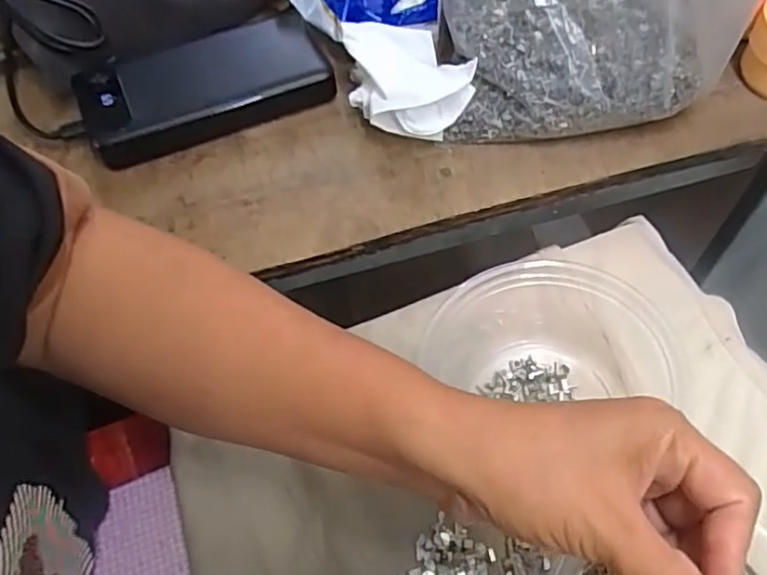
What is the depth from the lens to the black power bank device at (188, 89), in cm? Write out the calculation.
Edge pixels: (85, 129), (328, 58)
True size across the view ≈ 16.8 cm
Size in the image = √((328 − 85)² + (129 − 58)²) = 253 px
Focal length ≈ 650 px
Depth = focal length × true size ÷ size in the image = 650 × 16.8 ÷ 253 = 43.2 cm
